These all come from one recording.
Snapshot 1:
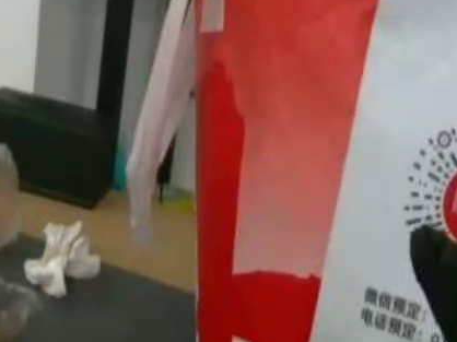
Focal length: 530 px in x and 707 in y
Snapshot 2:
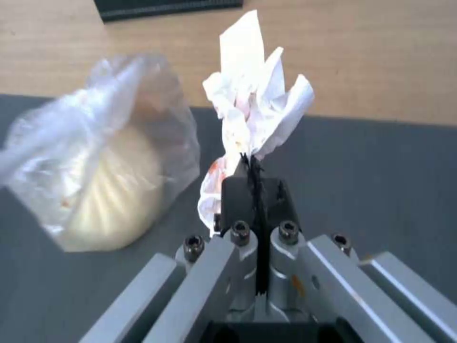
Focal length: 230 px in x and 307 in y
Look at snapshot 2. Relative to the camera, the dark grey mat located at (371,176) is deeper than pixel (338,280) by twelve centimetres.
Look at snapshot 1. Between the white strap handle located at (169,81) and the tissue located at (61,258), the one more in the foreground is the white strap handle.
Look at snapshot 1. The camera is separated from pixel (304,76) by twenty-one centimetres.
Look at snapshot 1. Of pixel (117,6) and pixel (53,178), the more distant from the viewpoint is pixel (117,6).
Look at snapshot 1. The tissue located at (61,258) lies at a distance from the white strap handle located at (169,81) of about thirty-one centimetres.
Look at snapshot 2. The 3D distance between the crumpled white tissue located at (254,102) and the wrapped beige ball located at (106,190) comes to ten centimetres.
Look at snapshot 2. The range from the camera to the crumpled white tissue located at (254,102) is fourteen centimetres.
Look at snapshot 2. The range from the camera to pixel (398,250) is sixteen centimetres.
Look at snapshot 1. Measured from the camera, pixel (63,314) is forty-eight centimetres away.
